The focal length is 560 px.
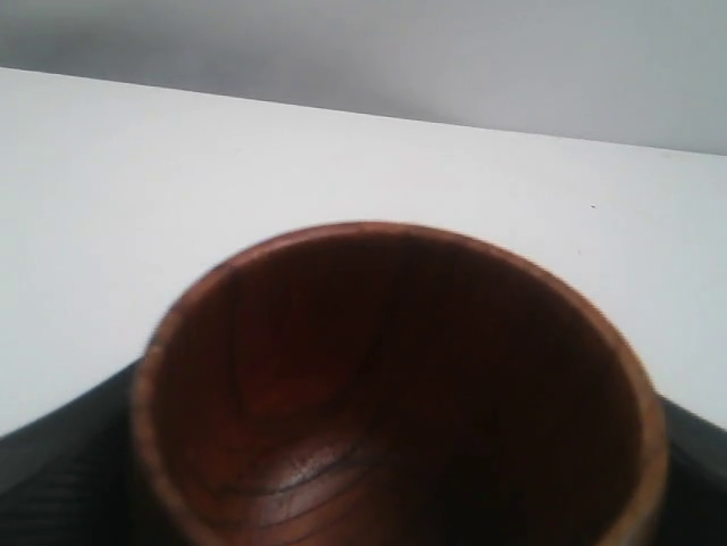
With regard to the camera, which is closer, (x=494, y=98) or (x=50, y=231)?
(x=50, y=231)

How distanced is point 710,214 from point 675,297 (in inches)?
3.84

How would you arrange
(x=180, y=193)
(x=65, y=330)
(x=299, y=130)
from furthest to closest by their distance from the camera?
(x=299, y=130), (x=180, y=193), (x=65, y=330)

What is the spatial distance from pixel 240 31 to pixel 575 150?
9.53 inches

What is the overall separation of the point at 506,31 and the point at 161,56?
0.245 meters

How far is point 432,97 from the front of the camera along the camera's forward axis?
1.281 feet

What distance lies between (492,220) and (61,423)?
233mm

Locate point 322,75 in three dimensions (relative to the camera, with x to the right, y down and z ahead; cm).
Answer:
(-2.9, -12.6, 40.0)

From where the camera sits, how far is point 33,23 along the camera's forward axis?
41.7 cm

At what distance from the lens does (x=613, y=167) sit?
348mm

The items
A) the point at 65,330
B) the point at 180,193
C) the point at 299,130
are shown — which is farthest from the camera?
the point at 299,130

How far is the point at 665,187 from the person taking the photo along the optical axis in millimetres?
335

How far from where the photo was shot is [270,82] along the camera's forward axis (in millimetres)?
411

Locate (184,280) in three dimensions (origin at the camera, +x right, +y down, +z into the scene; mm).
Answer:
(-69, 11, 217)

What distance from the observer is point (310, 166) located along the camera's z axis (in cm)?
30.6

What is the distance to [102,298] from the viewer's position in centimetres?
20.4

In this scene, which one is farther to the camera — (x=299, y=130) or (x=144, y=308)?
(x=299, y=130)

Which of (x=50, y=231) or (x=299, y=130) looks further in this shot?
(x=299, y=130)

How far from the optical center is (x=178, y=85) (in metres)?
0.426

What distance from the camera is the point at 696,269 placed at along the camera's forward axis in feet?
0.872

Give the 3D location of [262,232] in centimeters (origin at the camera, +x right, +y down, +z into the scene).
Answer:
(-4.4, -0.9, 25.0)

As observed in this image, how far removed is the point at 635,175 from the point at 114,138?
303mm

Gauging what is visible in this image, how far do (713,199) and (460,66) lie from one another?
17.3 centimetres
